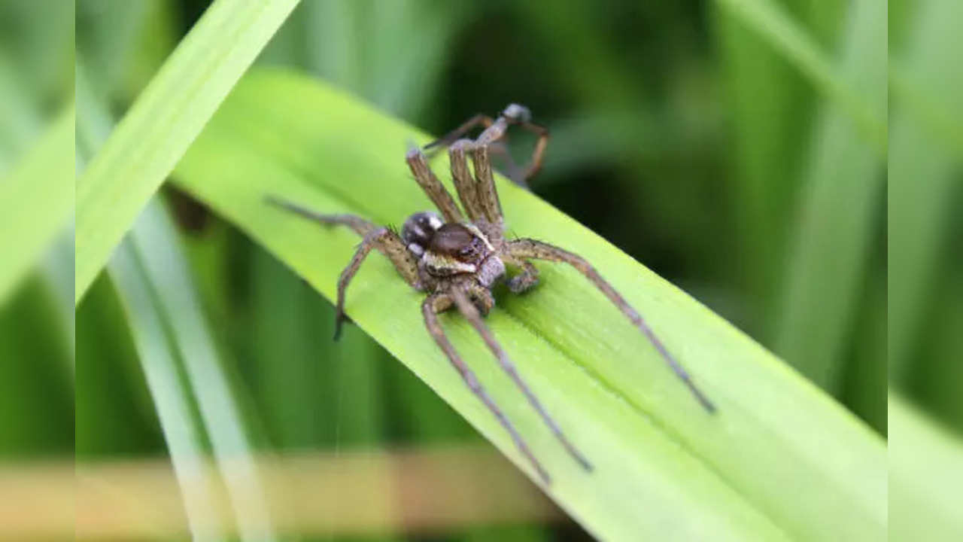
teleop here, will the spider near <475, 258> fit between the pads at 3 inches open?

yep

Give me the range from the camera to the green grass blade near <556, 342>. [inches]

roughly 5 inches

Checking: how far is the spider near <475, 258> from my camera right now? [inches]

roughly 6 inches

